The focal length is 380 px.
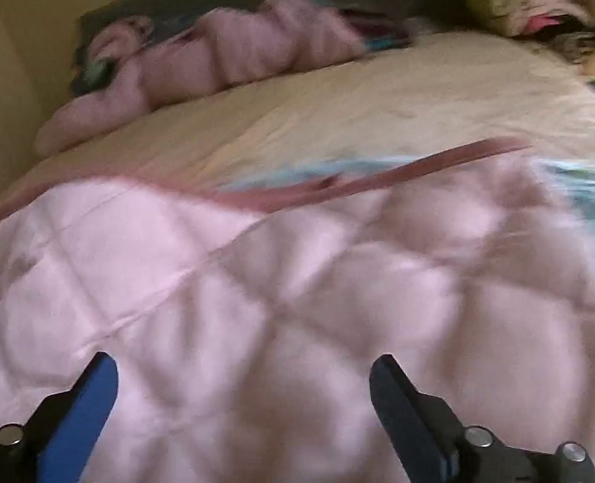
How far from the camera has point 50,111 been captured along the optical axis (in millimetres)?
2224

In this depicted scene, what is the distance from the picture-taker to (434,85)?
76.2 centimetres

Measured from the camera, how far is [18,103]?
77.97 inches

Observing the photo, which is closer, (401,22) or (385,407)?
(385,407)

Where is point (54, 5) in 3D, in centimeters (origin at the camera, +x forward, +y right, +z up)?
(170.5, -150.9, 160.7)

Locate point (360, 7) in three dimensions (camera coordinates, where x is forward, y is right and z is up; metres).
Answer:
(1.166, 0.260, 0.854)

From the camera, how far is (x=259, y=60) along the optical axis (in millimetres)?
1112

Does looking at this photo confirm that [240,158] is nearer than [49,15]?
Yes

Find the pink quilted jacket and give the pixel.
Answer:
(277, 324)

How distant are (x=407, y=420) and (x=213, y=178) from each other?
54.9 cm

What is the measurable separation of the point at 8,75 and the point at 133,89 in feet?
5.385

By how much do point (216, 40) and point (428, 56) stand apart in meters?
0.675

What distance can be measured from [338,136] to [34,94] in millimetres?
2666

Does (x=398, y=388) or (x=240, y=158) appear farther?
(x=240, y=158)

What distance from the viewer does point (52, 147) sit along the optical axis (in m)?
1.257

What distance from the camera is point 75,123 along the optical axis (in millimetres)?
1221

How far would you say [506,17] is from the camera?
3.447 ft

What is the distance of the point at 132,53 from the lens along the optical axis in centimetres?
129.4
